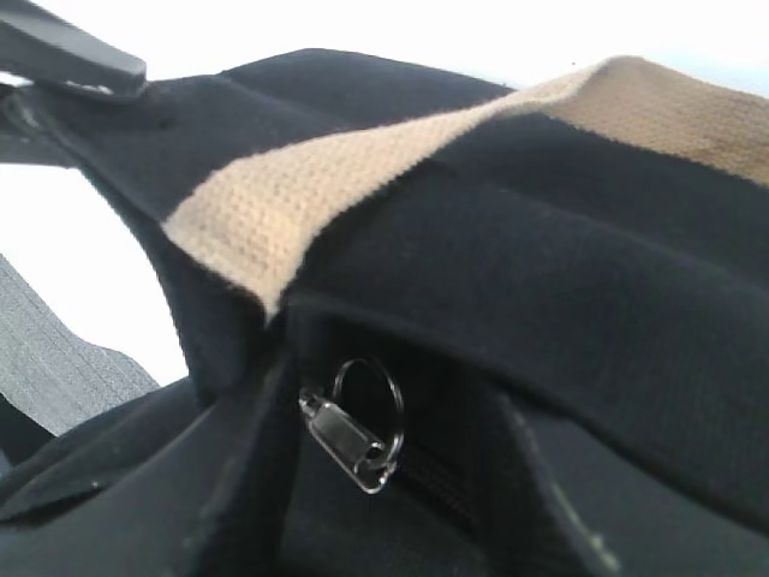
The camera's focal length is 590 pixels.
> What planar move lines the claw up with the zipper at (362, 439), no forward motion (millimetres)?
left: 4 mm and down: 2 mm
